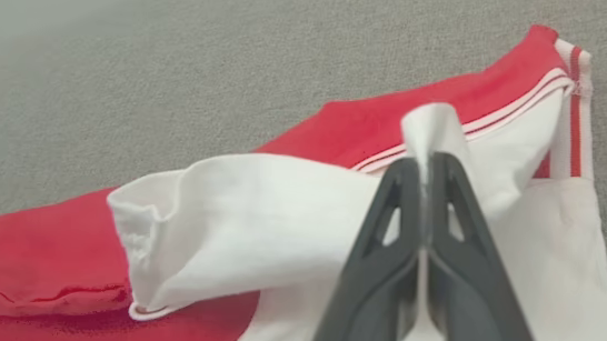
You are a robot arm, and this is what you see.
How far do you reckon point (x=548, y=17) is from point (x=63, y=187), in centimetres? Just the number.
28.3
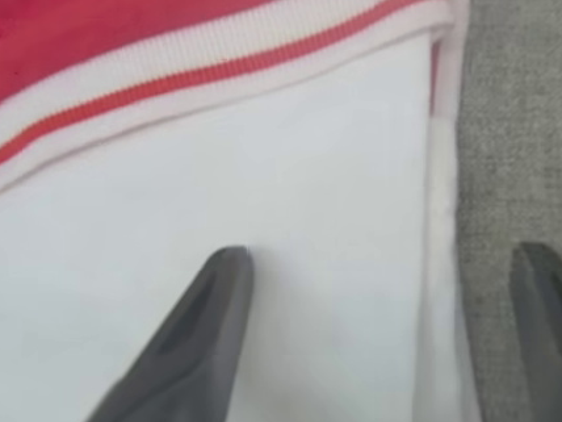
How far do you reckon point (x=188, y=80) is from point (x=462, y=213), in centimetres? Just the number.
4.9
